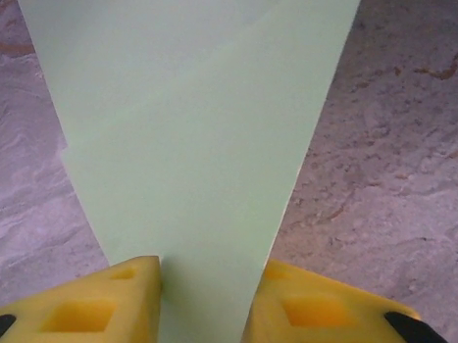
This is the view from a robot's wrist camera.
How far must the jaws travel forward to reach the level of the paper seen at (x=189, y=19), in cm? Roughly is fine.
=> approx. 4 cm
Check the wrist cam and decide if the hand goes up or down to aim at the paper.
=> up
